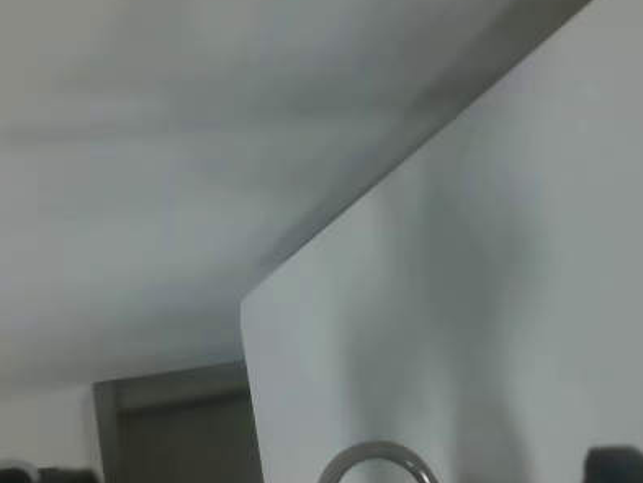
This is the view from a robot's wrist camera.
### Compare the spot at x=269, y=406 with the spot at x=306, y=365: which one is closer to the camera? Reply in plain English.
Comparing the spot at x=269, y=406 with the spot at x=306, y=365, the nearer to the camera is the spot at x=306, y=365.

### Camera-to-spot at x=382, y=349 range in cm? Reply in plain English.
The spot at x=382, y=349 sits 57.9 centimeters from the camera.

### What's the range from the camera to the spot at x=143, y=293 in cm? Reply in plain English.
From the viewpoint of this photo, the spot at x=143, y=293 is 73.4 centimeters away.

